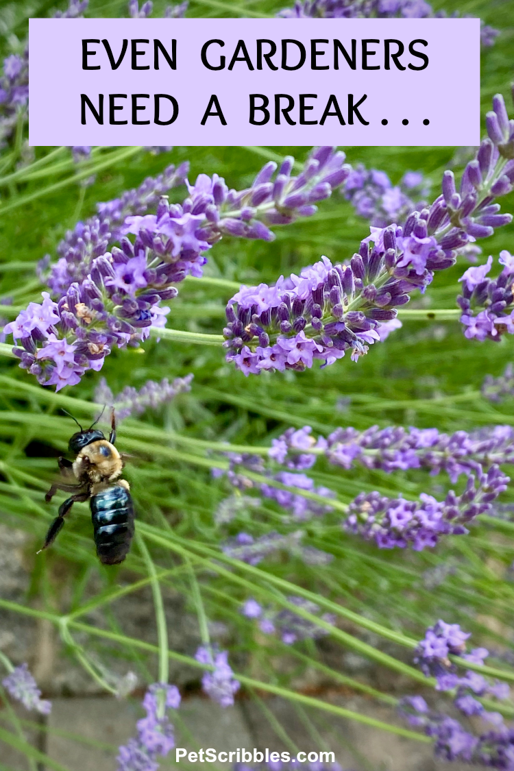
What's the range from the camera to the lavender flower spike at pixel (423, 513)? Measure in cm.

18.5 centimeters

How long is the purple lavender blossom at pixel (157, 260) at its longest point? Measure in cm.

5.3 centimeters

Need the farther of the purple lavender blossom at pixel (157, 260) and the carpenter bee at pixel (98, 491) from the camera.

the carpenter bee

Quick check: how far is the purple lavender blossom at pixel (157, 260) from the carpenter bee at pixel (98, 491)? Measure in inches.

2.4 inches

